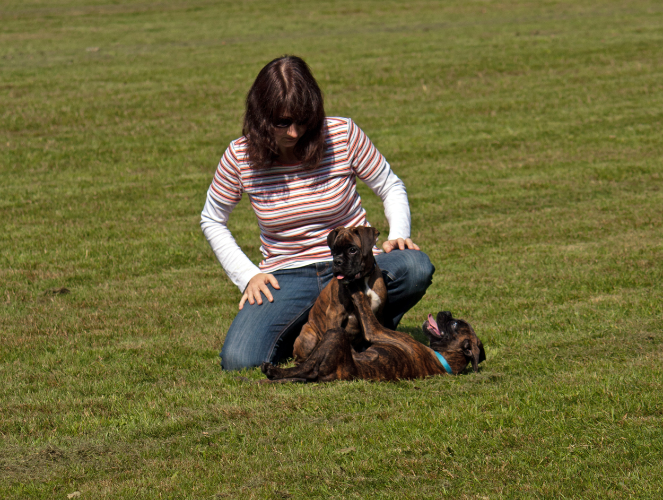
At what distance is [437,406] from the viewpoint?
932cm

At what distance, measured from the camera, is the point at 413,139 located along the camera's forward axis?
94.1ft

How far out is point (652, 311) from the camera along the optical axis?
42.8 feet

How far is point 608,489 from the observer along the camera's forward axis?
23.9ft

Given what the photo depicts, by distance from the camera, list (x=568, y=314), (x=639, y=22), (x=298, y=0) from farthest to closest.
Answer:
1. (x=298, y=0)
2. (x=639, y=22)
3. (x=568, y=314)

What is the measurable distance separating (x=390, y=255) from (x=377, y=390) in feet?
6.05

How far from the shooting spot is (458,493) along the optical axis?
739cm

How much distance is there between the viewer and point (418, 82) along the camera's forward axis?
36.4 metres

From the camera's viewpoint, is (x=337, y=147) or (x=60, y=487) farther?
(x=337, y=147)

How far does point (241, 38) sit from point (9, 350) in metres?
37.5

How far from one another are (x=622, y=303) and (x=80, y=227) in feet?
29.3

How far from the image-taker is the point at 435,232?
19.3 metres

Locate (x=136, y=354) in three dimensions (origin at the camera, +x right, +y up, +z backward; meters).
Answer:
(-1.55, -0.83, -12.22)

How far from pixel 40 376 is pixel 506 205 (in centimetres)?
1138

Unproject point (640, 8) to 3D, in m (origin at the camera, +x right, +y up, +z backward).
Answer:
(11.10, 8.66, -55.34)

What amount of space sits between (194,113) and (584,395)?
2359 cm

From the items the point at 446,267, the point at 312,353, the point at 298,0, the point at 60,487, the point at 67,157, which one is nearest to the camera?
the point at 60,487

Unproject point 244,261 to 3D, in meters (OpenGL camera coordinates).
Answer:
(-0.66, -0.09, -11.68)

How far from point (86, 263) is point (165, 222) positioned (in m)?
3.22

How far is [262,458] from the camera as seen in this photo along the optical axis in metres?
8.21

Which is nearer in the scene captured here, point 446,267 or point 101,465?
point 101,465

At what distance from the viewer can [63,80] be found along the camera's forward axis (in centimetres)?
3669

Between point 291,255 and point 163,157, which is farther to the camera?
point 163,157
